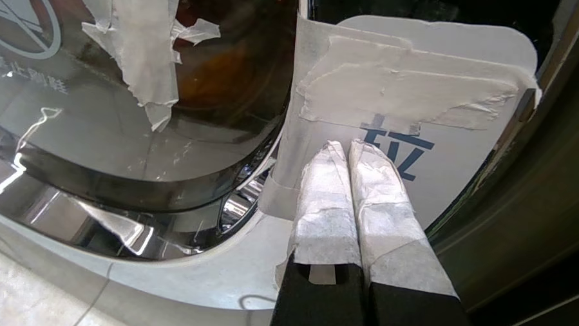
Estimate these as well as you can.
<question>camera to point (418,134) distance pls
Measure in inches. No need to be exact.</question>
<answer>About 5 in.</answer>
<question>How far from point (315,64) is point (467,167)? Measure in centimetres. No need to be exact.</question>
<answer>~6 cm</answer>
